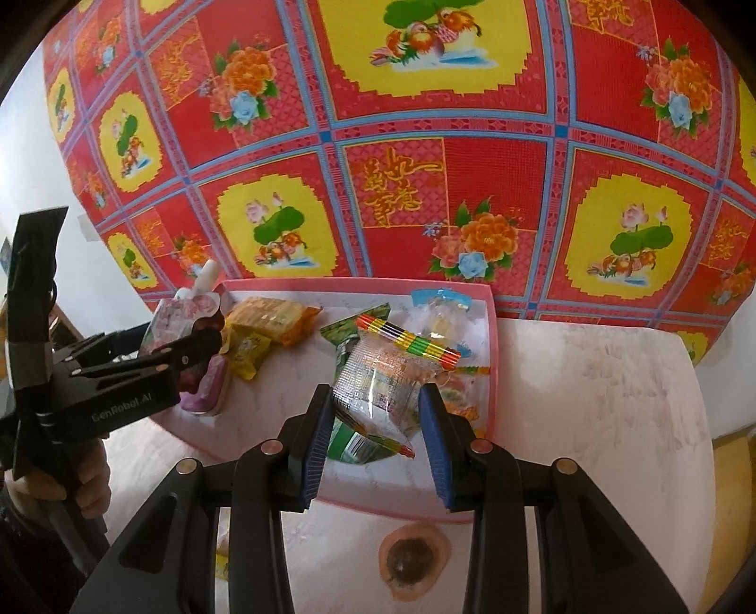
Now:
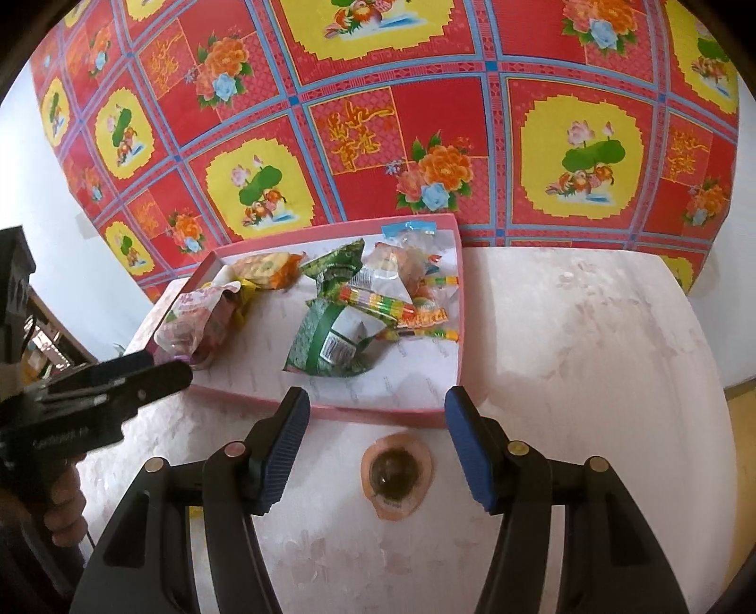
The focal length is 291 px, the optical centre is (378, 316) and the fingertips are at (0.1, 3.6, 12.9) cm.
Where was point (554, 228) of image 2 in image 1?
[587, 305]
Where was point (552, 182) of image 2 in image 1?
[596, 263]
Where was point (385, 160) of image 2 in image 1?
[425, 220]
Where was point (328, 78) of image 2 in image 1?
[370, 115]
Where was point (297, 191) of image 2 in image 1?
[320, 238]
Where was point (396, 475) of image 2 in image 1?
[412, 562]
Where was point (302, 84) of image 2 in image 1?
[338, 118]
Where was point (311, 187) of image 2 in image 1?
[336, 236]
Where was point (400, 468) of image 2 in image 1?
[417, 557]
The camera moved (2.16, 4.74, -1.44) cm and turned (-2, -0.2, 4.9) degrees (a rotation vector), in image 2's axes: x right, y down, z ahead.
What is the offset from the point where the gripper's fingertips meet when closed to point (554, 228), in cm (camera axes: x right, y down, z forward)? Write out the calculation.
Match in image 1: (587, 305)
Lens distortion: too large to triangulate
Estimated depth ≈ 21.8 cm
Right of the camera ≈ 15.8 cm
Down from the camera ≈ -7.9 cm
From the fingertips = (right, down, depth) - fingertips = (15.8, -7.9, 21.8) - (0.1, 3.6, 12.9) = (15.7, -11.5, 8.9) cm
Would closing now pinch that exact spot? no
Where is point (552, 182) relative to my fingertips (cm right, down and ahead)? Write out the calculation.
Match in image 1: (596, 263)
Lens distortion: too large to triangulate
Estimated depth ≈ 18.7 cm
Right of the camera ≈ 14.1 cm
Down from the camera ≈ -10.9 cm
From the fingertips = (right, down, depth) - fingertips = (14.1, -10.9, 18.7) - (0.1, 3.6, 12.9) = (14.0, -14.5, 5.8) cm
Would closing now pinch that exact spot? no
